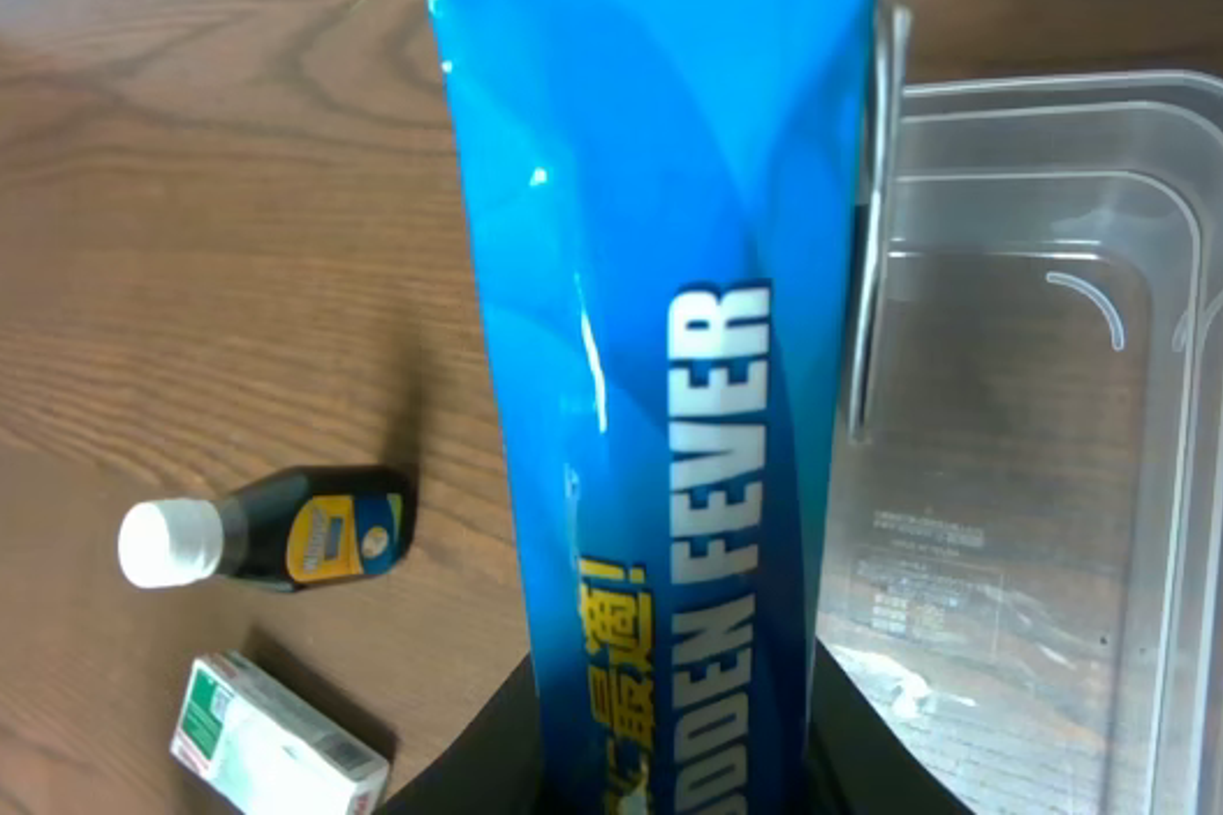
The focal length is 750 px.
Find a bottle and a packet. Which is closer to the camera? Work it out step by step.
Bottle: at (316, 526), depth ≈ 30.1 cm
Packet: at (654, 100), depth ≈ 4.6 cm
Compare the depths: 4.6 < 30.1
Answer: packet
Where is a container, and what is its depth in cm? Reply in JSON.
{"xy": [1031, 619], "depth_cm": 23.0}
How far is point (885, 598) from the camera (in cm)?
25.1
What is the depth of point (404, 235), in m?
0.37
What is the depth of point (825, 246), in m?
0.05
